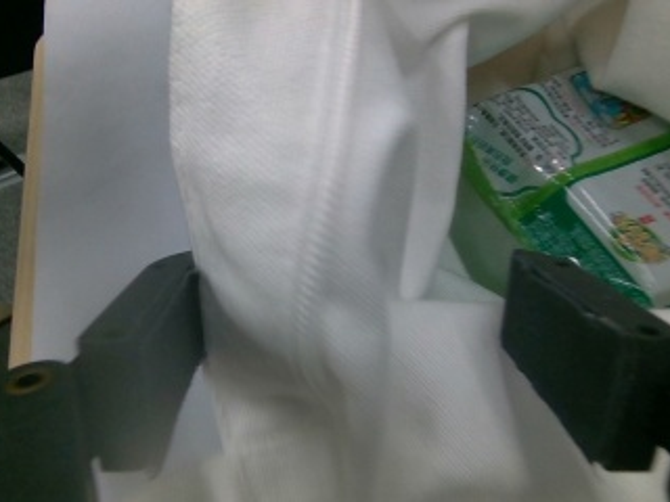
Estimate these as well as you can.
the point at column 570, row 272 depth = 8.8 cm.
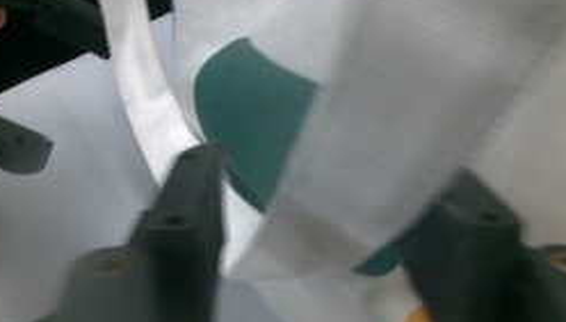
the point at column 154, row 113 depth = 21.6 cm.
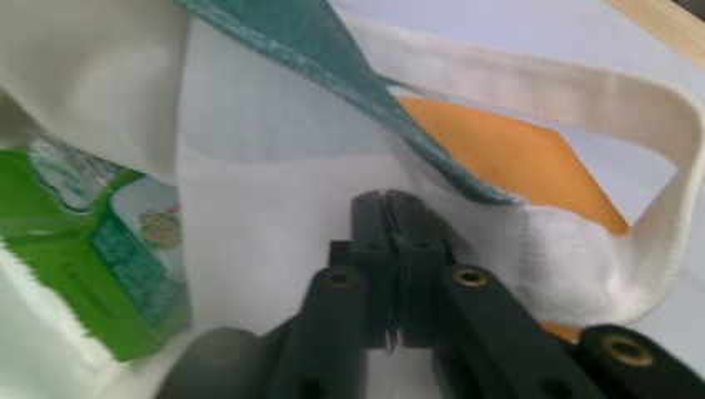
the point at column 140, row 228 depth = 13.2 cm.
